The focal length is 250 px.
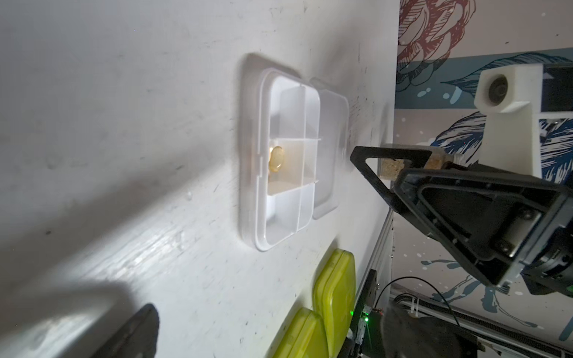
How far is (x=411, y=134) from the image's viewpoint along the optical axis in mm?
550

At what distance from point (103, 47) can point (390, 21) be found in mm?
418

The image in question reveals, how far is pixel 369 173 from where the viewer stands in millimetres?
260

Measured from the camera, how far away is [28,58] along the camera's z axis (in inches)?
2.31

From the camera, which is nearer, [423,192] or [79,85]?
[79,85]

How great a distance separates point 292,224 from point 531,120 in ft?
0.594

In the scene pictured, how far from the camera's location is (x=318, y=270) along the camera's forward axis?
0.258 meters

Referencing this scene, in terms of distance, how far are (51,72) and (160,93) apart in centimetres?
3.2

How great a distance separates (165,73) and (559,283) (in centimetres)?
31.0

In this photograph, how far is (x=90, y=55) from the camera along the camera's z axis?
0.070 meters

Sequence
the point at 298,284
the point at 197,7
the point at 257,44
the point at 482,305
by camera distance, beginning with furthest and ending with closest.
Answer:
the point at 482,305 > the point at 298,284 > the point at 257,44 > the point at 197,7

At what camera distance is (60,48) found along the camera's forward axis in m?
0.064

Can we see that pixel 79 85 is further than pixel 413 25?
No

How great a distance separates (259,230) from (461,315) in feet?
2.528

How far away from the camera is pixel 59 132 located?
6.6cm

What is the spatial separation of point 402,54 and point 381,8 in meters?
0.193

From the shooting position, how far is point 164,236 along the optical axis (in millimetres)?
101

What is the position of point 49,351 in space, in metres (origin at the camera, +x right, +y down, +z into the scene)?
(-0.073, 0.050, 0.072)

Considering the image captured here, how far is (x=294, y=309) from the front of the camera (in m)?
0.221

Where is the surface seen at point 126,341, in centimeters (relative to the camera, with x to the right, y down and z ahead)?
(-4.8, 4.6, 7.2)

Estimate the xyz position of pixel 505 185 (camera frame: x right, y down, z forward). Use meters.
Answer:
(0.127, 0.004, 0.155)

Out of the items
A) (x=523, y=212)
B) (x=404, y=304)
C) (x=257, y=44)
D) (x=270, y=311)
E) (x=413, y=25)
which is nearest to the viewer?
(x=257, y=44)
